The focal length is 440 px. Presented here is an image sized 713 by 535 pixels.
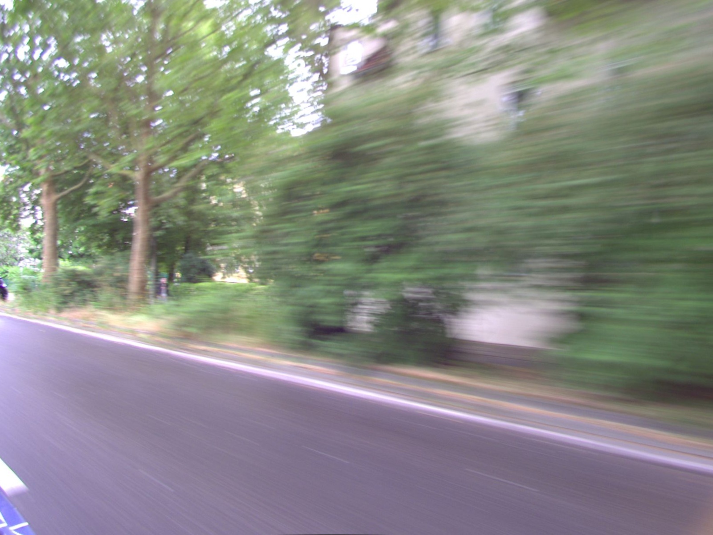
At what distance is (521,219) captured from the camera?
14.2 ft

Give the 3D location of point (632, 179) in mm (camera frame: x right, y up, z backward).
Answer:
(2282, 712, -3797)

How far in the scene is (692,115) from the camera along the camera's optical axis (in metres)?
3.58

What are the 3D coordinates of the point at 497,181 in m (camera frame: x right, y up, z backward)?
(1.54, 0.91, -4.94)

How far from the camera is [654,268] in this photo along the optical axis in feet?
12.6

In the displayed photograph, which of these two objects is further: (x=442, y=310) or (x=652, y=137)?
(x=442, y=310)

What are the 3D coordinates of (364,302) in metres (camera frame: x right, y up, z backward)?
(0.10, -0.45, -6.03)

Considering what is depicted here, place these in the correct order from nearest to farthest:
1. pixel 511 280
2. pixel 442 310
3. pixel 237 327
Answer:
pixel 511 280 < pixel 442 310 < pixel 237 327

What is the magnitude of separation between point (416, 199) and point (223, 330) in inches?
216

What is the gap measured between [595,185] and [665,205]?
613mm

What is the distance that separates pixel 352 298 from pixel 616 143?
3.45m

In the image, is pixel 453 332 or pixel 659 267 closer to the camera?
pixel 659 267

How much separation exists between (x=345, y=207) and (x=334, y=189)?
0.37 m

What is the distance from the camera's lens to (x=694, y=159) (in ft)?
11.8

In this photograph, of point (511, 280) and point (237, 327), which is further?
point (237, 327)

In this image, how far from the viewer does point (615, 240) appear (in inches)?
158

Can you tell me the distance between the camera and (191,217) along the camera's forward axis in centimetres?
2046

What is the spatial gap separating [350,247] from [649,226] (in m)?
3.12

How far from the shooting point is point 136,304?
1247 cm

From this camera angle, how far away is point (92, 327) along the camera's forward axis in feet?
37.7

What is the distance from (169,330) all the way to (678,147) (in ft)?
28.8

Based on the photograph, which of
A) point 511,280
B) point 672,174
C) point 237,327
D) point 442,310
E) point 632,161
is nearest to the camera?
point 672,174

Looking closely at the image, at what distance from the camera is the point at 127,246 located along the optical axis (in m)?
24.6
